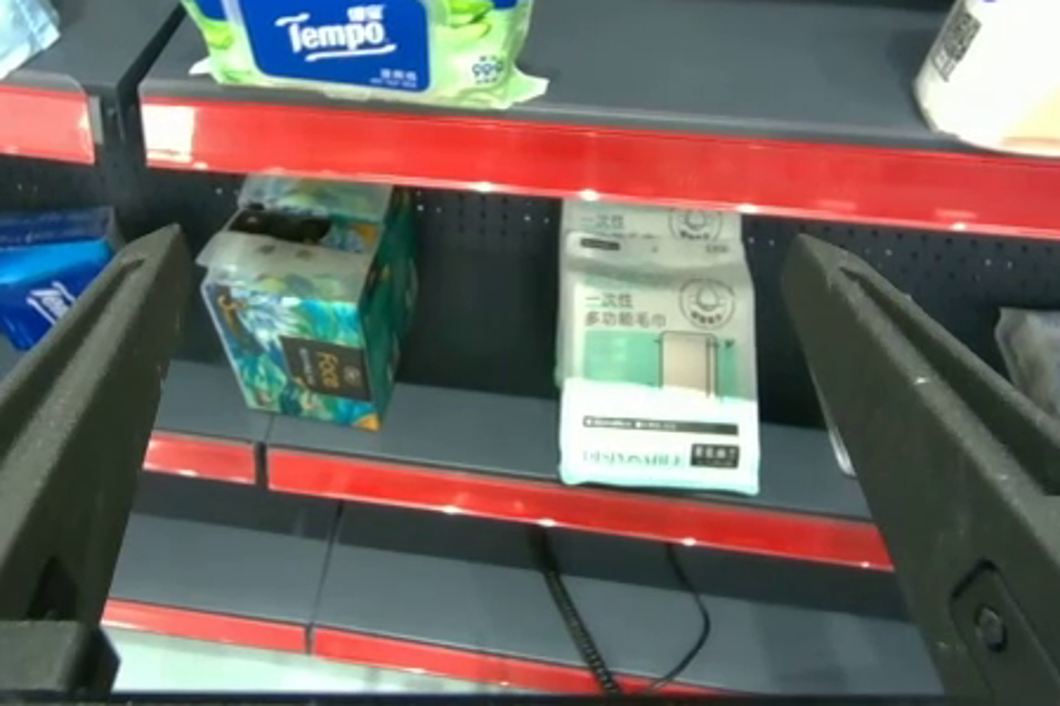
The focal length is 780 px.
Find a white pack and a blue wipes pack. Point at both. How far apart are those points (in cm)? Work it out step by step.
White pack: pixel (657, 293), depth ~ 69.2 cm
Blue wipes pack: pixel (34, 256), depth ~ 67.9 cm
Difference across the image ~ 55.0 cm
Depth difference = 69.2 - 67.9 = 1.3 cm
Total distance = sqrt(difference across the image**2 + depth difference**2) = sqrt(55.0**2 + 1.3**2) = 55.0 cm
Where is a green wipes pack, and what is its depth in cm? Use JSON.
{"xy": [357, 1], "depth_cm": 35.4}
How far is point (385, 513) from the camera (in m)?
0.997
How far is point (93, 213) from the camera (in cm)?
73.3
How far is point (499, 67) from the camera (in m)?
0.383
